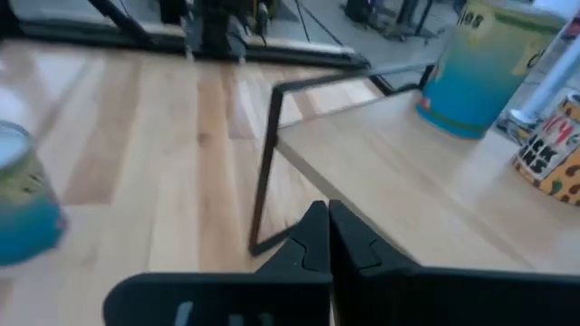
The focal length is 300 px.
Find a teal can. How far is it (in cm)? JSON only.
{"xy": [506, 32], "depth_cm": 19.3}
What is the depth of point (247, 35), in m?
0.693
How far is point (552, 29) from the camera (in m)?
0.189
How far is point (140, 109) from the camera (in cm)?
44.0
